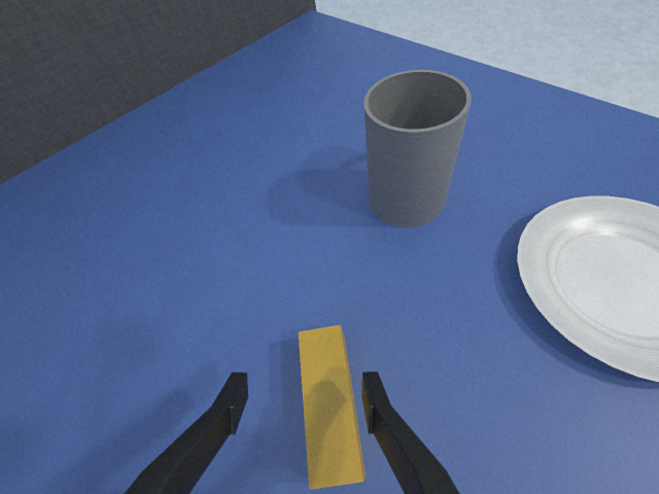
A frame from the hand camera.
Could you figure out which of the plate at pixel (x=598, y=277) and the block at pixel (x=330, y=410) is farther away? plate
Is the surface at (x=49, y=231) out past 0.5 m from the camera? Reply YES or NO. NO
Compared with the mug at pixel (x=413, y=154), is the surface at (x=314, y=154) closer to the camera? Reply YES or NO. NO
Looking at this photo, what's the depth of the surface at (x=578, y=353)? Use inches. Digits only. 9
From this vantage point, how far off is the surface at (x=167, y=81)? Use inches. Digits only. 19
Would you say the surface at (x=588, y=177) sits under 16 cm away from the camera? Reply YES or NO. NO
